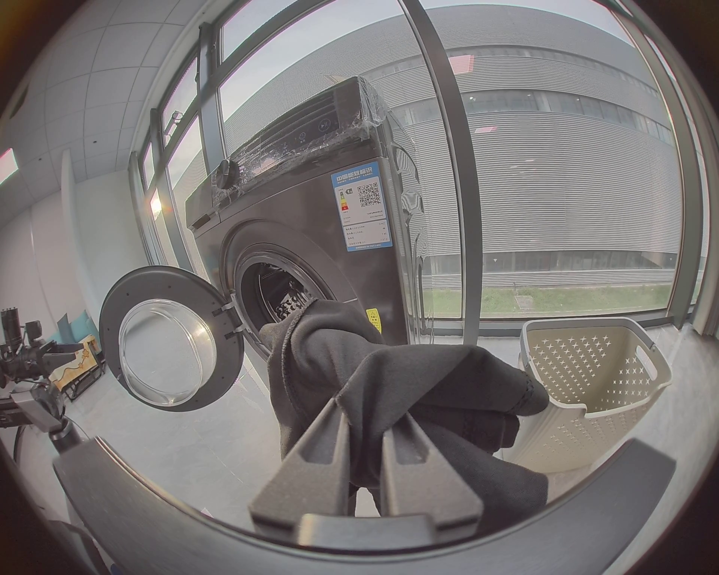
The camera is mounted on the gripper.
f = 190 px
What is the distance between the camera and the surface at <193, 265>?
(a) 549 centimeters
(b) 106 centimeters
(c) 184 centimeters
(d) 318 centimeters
(c)
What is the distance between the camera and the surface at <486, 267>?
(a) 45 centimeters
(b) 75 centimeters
(b)
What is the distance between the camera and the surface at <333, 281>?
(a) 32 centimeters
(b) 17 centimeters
(a)
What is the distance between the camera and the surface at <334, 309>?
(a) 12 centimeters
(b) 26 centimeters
(a)
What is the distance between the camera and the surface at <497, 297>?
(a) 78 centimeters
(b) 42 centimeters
(a)
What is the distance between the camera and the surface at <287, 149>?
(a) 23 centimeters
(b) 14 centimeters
(a)
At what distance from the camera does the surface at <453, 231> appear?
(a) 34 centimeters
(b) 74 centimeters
(b)
